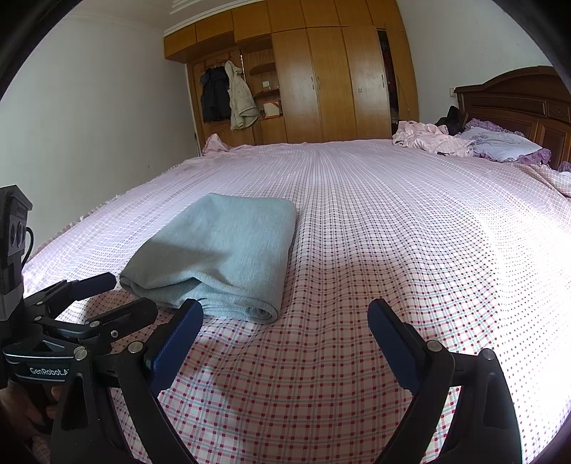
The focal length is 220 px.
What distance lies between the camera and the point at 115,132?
4.943 feet

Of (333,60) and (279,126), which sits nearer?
(333,60)

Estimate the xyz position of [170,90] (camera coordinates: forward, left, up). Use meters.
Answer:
(2.220, 1.574, 2.042)

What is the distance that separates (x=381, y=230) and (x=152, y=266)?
239mm

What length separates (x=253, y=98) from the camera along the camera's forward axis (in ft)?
8.284

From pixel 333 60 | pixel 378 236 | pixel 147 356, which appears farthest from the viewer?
pixel 333 60

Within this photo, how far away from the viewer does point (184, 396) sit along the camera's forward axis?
0.098 meters

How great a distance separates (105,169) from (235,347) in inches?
87.99

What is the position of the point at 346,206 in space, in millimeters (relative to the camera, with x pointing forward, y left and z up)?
(310, -89, 48)

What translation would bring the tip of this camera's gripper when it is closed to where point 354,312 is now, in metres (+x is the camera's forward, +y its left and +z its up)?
(0.015, -0.048, -0.015)

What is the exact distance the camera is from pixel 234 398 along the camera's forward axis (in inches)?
3.89

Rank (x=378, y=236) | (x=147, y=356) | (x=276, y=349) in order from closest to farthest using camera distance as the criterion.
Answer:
(x=147, y=356) → (x=276, y=349) → (x=378, y=236)

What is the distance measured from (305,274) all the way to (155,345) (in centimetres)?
14.1

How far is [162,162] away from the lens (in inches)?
91.15

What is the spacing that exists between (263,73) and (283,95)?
2.239 ft

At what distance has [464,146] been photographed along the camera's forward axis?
0.684 meters

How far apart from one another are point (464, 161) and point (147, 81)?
304.9 centimetres

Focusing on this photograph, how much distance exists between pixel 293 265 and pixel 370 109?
8.219 feet

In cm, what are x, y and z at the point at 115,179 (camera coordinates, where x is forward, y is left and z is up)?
(161.6, 164.4, 58.1)

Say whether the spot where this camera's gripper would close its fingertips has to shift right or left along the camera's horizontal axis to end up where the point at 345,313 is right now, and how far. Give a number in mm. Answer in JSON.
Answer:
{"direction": "right", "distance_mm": 41}

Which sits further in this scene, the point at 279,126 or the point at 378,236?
the point at 279,126

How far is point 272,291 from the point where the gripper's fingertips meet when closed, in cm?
2.5

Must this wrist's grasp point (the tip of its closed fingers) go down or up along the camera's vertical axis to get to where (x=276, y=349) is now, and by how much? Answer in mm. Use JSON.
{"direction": "down", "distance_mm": 34}

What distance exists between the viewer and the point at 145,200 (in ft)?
1.741

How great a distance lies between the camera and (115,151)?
5.109 feet

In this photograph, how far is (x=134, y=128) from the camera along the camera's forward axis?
174.2 cm
